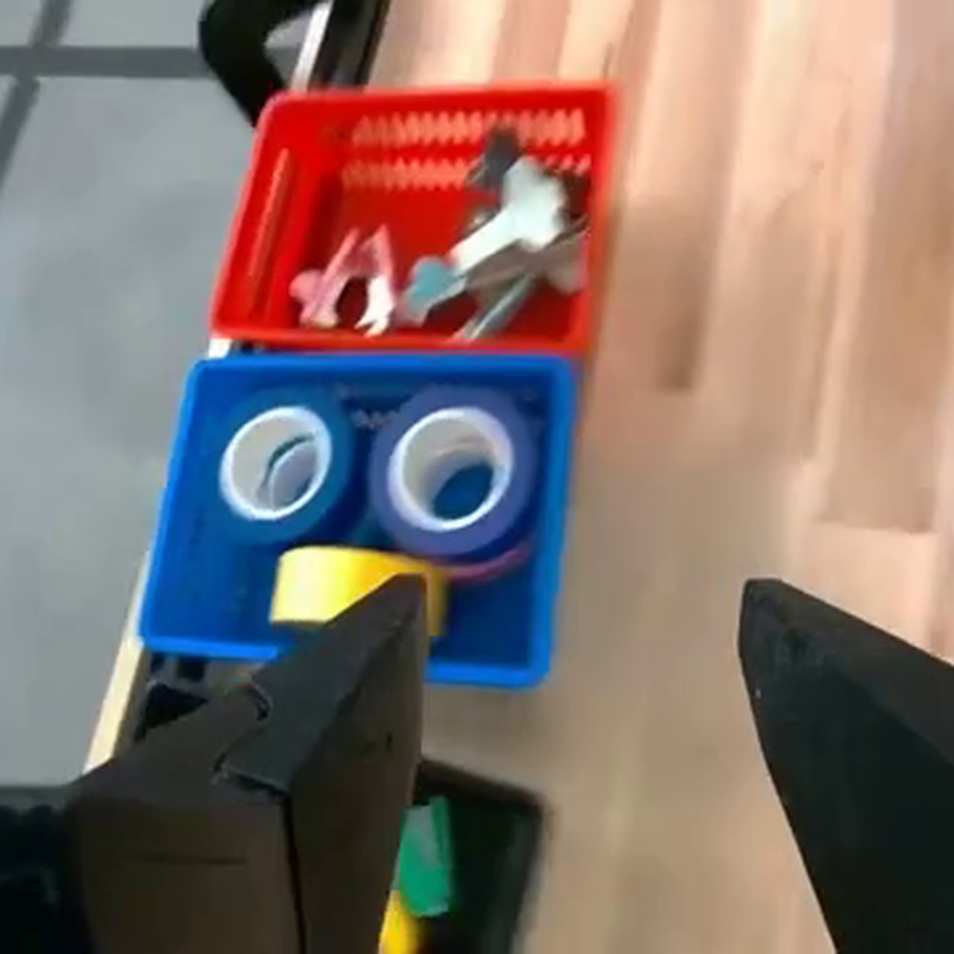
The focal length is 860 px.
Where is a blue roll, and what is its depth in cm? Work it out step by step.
Position in the image: (457, 435)
Opposite edges: (453, 388), (453, 560)
Apparent size = 560 - 388 = 172 px
Physical size ≈ 6.3 cm
Distance from the camera = focal length * physical size / apparent size = 860 * 6.3 / 172 = 31.5 cm
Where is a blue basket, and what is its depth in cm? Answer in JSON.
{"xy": [215, 573], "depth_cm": 32.1}
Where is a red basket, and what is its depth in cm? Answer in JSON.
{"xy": [361, 155], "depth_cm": 38.0}
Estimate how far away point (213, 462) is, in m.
0.330
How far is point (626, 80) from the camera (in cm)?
39.3
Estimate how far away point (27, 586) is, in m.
1.367
